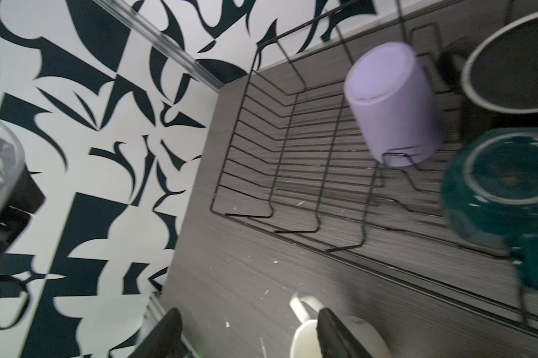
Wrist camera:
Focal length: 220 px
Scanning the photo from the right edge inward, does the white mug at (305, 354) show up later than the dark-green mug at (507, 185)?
Yes.
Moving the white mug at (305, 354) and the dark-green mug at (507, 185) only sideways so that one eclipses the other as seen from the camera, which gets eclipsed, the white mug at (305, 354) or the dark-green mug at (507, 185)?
The white mug.
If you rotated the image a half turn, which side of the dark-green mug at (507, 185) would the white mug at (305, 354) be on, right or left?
Right.
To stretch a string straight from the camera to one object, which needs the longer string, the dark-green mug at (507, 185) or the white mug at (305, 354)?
The white mug.
